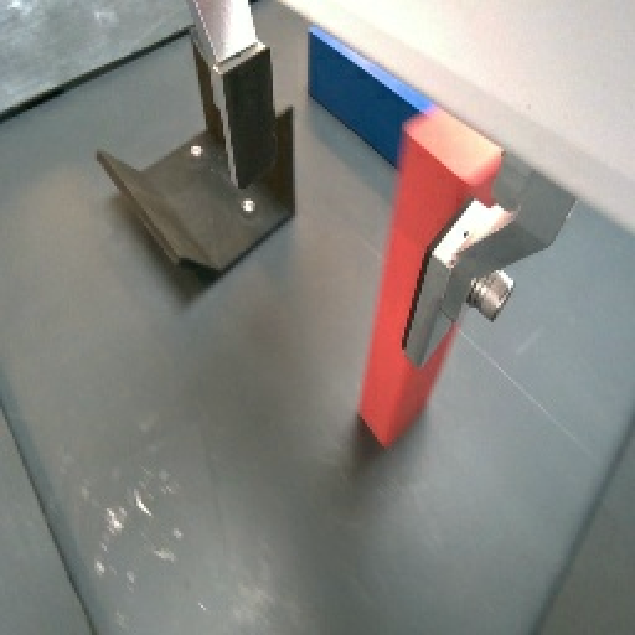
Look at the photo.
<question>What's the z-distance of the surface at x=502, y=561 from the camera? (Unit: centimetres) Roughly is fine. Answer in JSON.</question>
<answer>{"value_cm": 21}</answer>
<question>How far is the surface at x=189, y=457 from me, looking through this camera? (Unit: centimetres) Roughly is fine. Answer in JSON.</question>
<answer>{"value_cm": 23}</answer>
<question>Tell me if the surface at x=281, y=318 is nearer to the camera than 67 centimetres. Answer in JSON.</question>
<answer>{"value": true}</answer>
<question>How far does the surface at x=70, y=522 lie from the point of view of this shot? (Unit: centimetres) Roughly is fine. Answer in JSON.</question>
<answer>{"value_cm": 21}</answer>
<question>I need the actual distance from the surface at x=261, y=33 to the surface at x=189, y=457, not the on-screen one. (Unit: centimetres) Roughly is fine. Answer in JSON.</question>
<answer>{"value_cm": 40}</answer>
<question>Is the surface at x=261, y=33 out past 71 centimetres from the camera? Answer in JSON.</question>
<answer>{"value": false}</answer>
